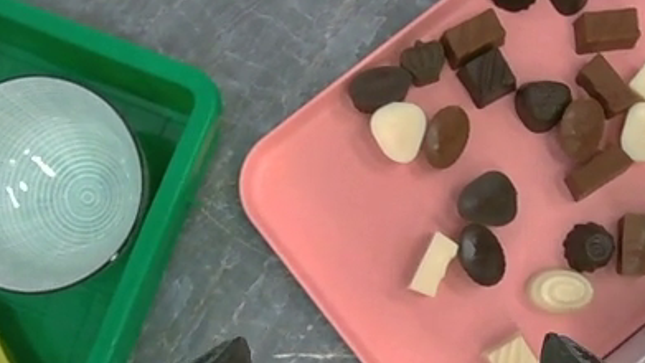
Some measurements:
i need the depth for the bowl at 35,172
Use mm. 354
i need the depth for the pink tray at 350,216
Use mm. 382
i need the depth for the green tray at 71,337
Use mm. 379
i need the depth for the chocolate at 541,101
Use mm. 369
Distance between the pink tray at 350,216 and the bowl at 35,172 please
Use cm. 17.6
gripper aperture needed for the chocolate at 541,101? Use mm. 29
